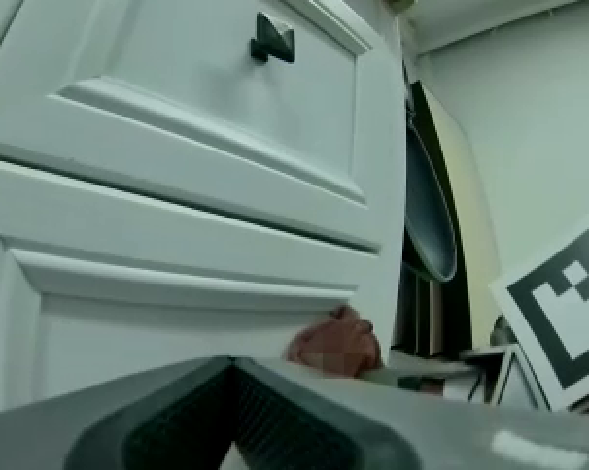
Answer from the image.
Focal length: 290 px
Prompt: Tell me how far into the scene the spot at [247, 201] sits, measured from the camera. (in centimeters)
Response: 16 cm.

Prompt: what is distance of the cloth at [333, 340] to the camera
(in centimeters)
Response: 19 cm.

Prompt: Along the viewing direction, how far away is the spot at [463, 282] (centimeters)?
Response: 158 cm.

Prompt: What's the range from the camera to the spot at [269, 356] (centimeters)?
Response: 19 cm.

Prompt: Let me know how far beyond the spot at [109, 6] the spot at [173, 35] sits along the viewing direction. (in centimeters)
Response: 3 cm.

